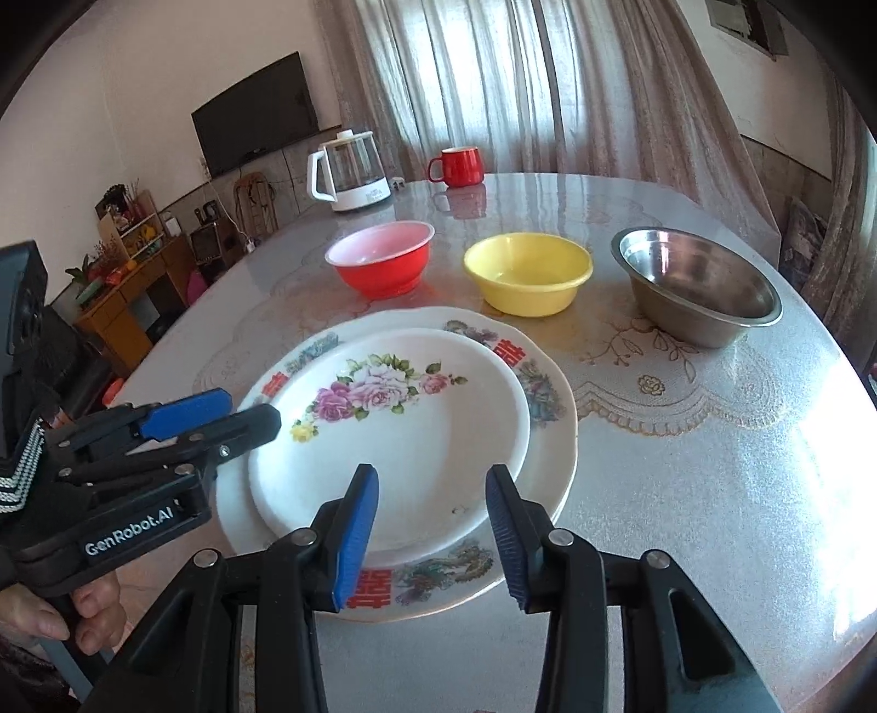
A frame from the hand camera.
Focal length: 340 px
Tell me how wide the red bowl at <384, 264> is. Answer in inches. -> 3.6
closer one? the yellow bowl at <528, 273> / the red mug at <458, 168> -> yellow bowl
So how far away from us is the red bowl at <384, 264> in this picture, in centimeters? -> 29.1
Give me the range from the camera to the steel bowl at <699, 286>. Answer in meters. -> 0.243
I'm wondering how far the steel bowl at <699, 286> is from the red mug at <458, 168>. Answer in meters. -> 0.558
